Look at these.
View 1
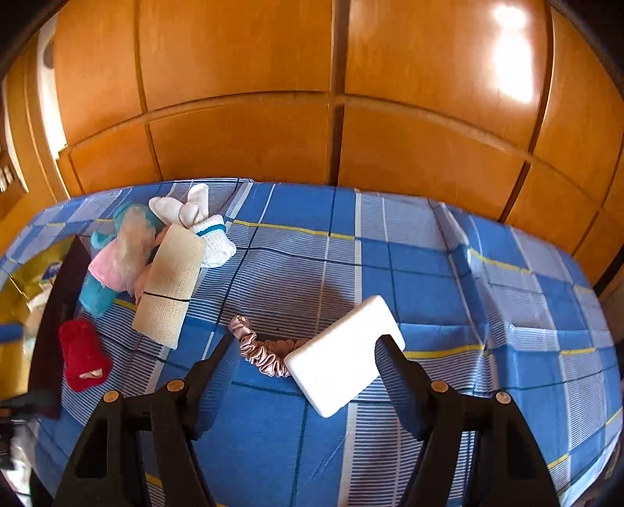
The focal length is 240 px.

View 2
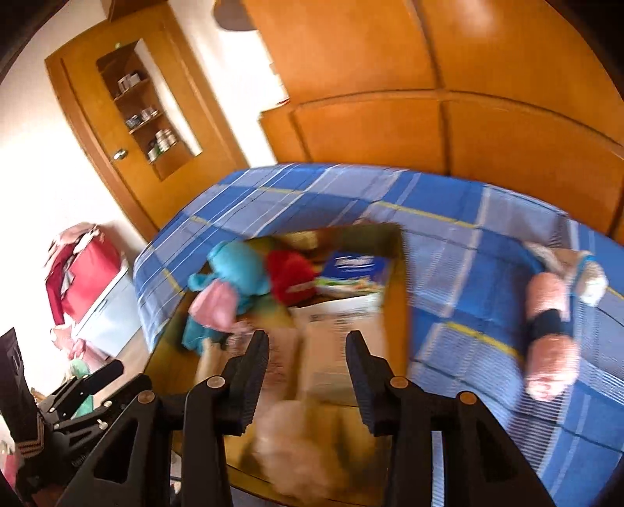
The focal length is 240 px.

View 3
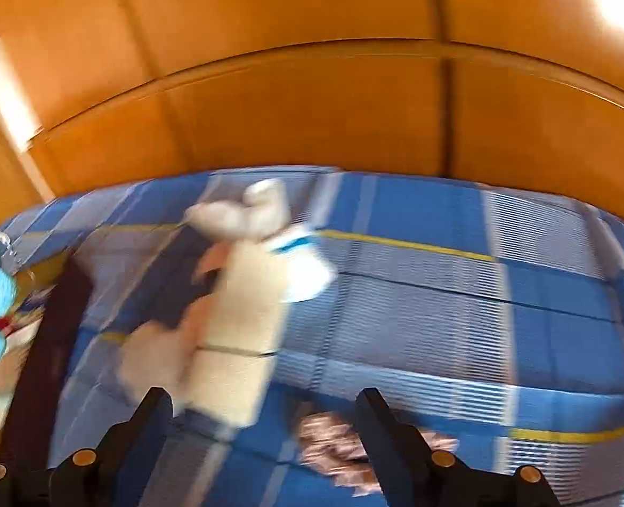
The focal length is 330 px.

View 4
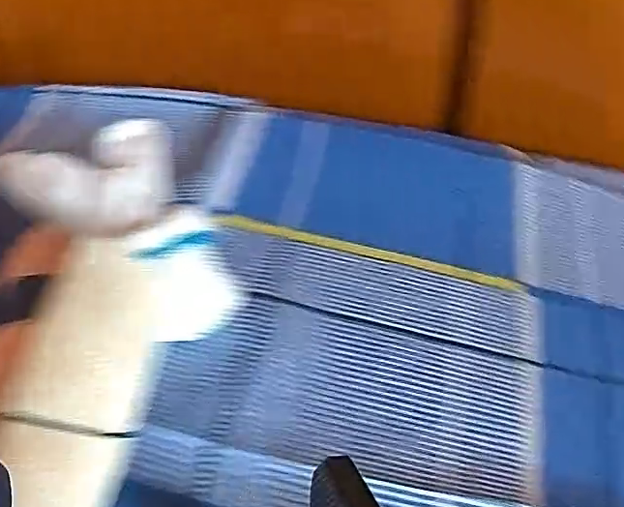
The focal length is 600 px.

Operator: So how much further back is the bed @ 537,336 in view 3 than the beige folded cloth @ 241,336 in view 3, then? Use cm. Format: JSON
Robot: {"value_cm": 2.8}
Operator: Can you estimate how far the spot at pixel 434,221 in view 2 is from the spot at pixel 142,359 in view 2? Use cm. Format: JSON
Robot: {"value_cm": 143.5}
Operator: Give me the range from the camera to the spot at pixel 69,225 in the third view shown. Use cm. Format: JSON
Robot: {"value_cm": 46.2}
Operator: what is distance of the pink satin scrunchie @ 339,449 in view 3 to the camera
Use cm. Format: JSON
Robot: {"value_cm": 15.1}
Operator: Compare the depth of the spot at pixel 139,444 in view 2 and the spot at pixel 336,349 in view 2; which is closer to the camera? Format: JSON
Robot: {"value": "spot at pixel 139,444 in view 2"}
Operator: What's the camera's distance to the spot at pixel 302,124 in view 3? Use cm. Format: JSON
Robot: {"value_cm": 40.5}
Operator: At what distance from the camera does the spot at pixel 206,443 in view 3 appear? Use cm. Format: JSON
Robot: {"value_cm": 17.1}
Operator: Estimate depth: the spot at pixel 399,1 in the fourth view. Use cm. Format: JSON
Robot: {"value_cm": 36.8}
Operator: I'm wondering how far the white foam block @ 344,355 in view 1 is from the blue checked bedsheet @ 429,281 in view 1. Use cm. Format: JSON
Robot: {"value_cm": 16.1}
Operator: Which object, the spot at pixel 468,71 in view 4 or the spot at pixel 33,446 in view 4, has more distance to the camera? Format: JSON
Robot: {"value": "spot at pixel 468,71 in view 4"}
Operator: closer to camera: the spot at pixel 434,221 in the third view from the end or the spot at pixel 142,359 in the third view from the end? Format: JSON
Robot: {"value": "spot at pixel 434,221 in the third view from the end"}
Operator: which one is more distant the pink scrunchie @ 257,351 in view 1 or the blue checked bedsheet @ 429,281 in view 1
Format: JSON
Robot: {"value": "blue checked bedsheet"}
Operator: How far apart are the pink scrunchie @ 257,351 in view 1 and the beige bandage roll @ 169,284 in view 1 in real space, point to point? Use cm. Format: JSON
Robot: {"value_cm": 9.5}
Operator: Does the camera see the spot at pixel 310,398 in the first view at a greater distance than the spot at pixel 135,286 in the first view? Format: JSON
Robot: {"value": false}
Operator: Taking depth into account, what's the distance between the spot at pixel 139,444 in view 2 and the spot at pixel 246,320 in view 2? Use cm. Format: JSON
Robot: {"value_cm": 25.0}
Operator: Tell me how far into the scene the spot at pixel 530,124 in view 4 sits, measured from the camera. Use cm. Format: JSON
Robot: {"value_cm": 40.4}
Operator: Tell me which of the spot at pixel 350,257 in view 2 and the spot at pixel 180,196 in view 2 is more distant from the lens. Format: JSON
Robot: {"value": "spot at pixel 180,196 in view 2"}
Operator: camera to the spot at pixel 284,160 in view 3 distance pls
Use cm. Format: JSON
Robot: {"value_cm": 45.1}
